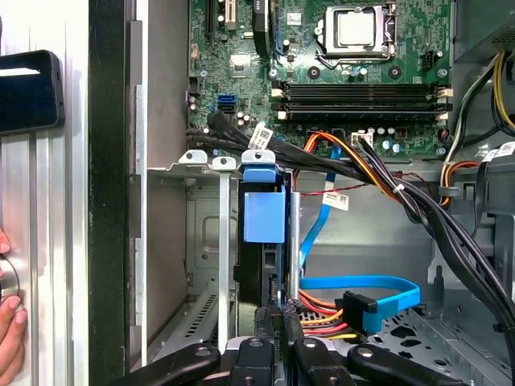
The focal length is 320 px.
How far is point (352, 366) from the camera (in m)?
0.105
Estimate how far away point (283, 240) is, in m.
0.169
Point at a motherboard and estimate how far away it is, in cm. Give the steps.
Pixel: (346, 68)
Opposite edges: (189, 80), (449, 80)
Size in pixels = 449 - 189 = 260 px
Actual size ≈ 24.2 cm
Depth = focal length × actual size / size in pixels = 320 × 24.2 / 260 = 29.8 cm
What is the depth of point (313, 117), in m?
0.283
